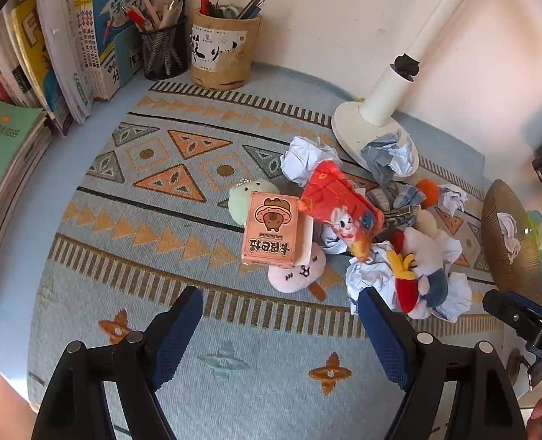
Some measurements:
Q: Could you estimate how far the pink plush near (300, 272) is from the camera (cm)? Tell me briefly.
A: About 19 cm from the camera.
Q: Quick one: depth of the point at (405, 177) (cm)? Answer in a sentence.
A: The point at (405, 177) sits about 30 cm away.
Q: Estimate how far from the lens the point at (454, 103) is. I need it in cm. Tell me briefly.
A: 31 cm, roughly.
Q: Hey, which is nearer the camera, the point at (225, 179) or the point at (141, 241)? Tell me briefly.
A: Closer: the point at (141, 241)
